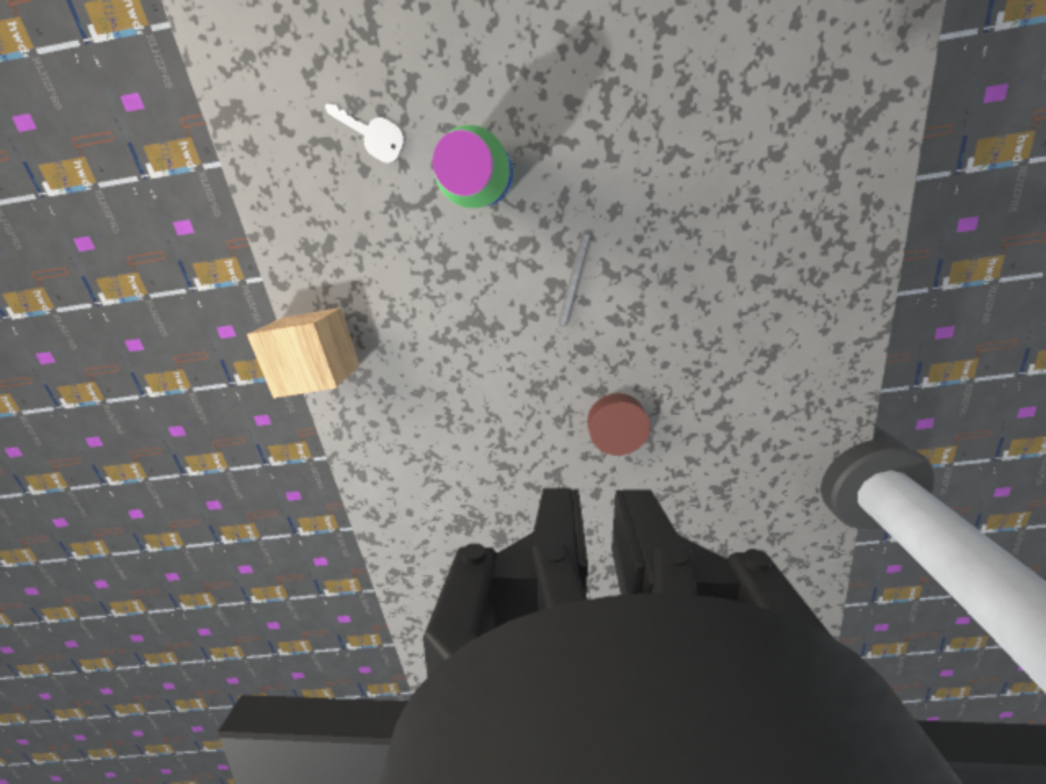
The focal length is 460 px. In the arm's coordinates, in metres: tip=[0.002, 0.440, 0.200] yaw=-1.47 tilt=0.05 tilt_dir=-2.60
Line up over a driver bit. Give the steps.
Driver bit: pixel (574, 280)
Going straight down, the gripper lands at: (553, 297)
Error right in the image ≈ 0.017 m
Error up in the image ≈ 0.015 m
Image right, in the arm's axes = (cos(yaw), sin(yaw)) = (cos(-1.47), sin(-1.47)) = (0.101, -0.995)
Image up, in the arm's axes = (-sin(yaw), cos(yaw)) = (0.995, 0.101)
Move = error right × image right + error up × image up = 0.017 × (0.101, -0.995) + 0.015 × (0.995, 0.101) = (0.017, -0.015) m
Goal = tip + move = (0.002, 0.440) + (0.017, -0.015) = (0.019, 0.425) m
Length of the move = √(0.017² + (-0.015)²) = 0.023 m
Lined up before moving (within 0.02 m)? 0.023 ≥ 0.02, so no
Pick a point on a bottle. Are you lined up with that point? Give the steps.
Bottle: pixel (473, 167)
Going straight down, the gripper lands at: (553, 297)
Error right in the image ≈ -0.045 m
Error up in the image ≈ 0.090 m
Image right, in the arm's axes = (cos(yaw), sin(yaw)) = (cos(-1.47), sin(-1.47)) = (0.101, -0.995)
Image up, in the arm's axes = (-sin(yaw), cos(yaw)) = (0.995, 0.101)
Move = error right × image right + error up × image up = -0.045 × (0.101, -0.995) + 0.090 × (0.995, 0.101) = (0.085, 0.054) m
Goal = tip + move = (0.002, 0.440) + (0.085, 0.054) = (0.087, 0.494) m
Length of the move = √(0.085² + 0.054²) = 0.101 m
Lined up (within 0.02 m)? 0.101 ≥ 0.02, so no
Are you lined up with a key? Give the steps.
Key: pixel (375, 134)
Going straight down, the gripper lands at: (553, 297)
Error right in the image ≈ -0.129 m
Error up in the image ≈ 0.119 m
Image right, in the arm's axes = (cos(yaw), sin(yaw)) = (cos(-1.47), sin(-1.47)) = (0.101, -0.995)
Image up, in the arm's axes = (-sin(yaw), cos(yaw)) = (0.995, 0.101)
Move = error right × image right + error up × image up = -0.129 × (0.101, -0.995) + 0.119 × (0.995, 0.101) = (0.105, 0.140) m
Goal = tip + move = (0.002, 0.440) + (0.105, 0.140) = (0.107, 0.580) m
Length of the move = √(0.105² + 0.140²) = 0.175 m
Lined up (within 0.02 m)? 0.175 ≥ 0.02, so no
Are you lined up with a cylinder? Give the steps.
Cylinder: pixel (618, 423)
Going straight down, the gripper lands at: (553, 297)
Error right in the image ≈ 0.058 m
Error up in the image ≈ -0.105 m
Image right, in the arm's axes = (cos(yaw), sin(yaw)) = (cos(-1.47), sin(-1.47)) = (0.101, -0.995)
Image up, in the arm's axes = (-sin(yaw), cos(yaw)) = (0.995, 0.101)
Move = error right × image right + error up × image up = 0.058 × (0.101, -0.995) + (-0.105) × (0.995, 0.101) = (-0.099, -0.068) m
Goal = tip + move = (0.002, 0.440) + (-0.099, -0.068) = (-0.097, 0.372) m
Length of the move = √((-0.099)² + (-0.068)²) = 0.120 m
Lined up (within 0.02 m)? 0.120 ≥ 0.02, so no
